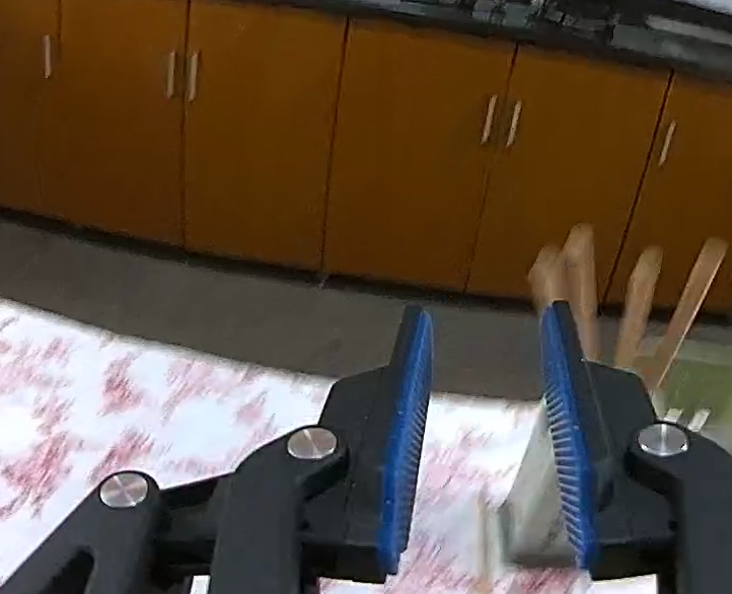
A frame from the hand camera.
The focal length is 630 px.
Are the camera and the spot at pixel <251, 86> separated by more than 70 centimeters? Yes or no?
Yes.
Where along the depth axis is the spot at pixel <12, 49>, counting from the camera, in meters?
1.363
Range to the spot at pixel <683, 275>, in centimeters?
152.0
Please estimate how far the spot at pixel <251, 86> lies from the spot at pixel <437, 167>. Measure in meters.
0.471
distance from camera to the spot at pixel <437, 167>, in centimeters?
142.2
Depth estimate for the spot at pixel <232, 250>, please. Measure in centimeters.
161.6
